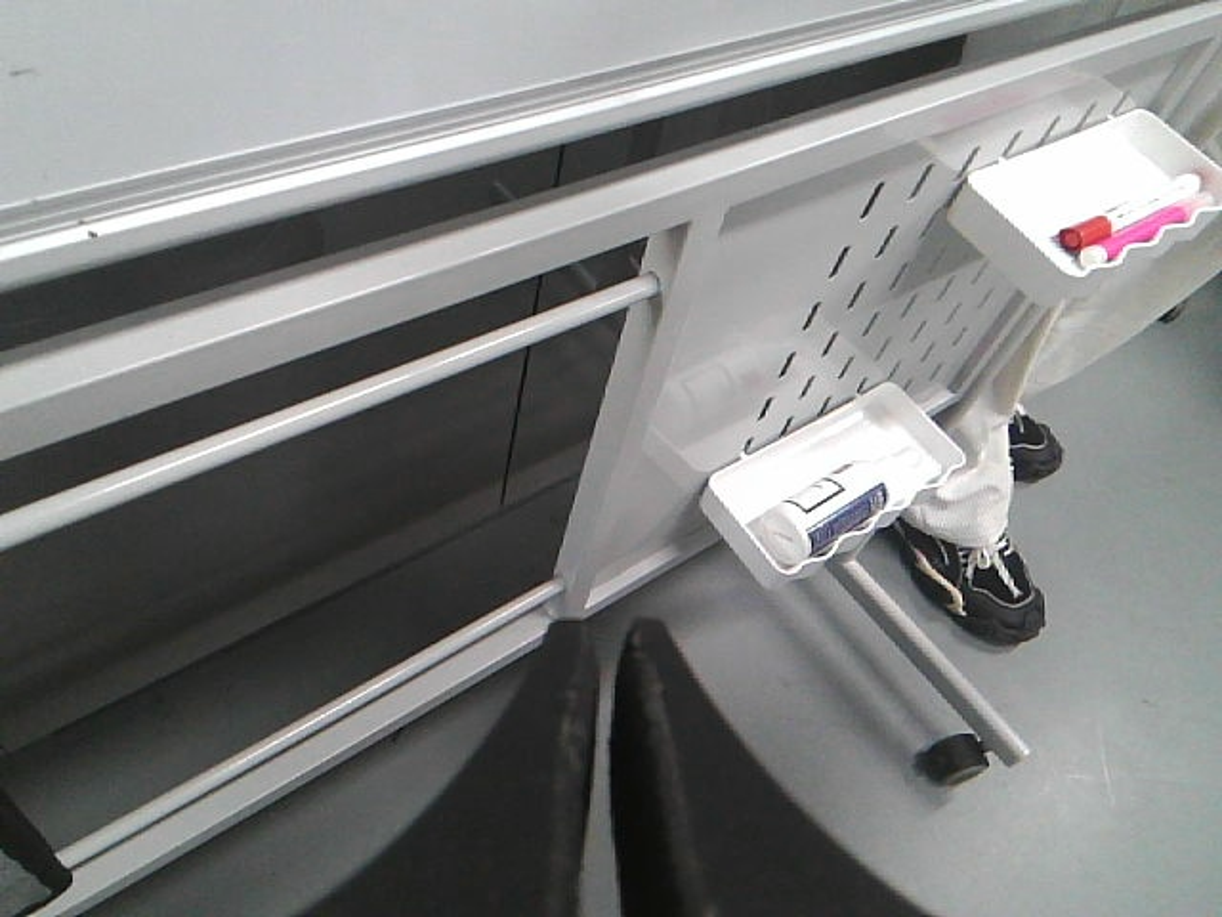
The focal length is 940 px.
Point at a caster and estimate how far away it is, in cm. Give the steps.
Position in the image: (949, 759)
Edge pixels: (923, 776), (983, 746)
Apparent size = sqrt((983 - 923)^2 + (776 - 746)^2) = 67 px
Real size: about 7.7 cm
Depth = focal length * real size / apparent size = 940 * 7.7 / 67 = 108.0 cm
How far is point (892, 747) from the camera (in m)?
1.08
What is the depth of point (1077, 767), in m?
1.12
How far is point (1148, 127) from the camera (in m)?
0.63
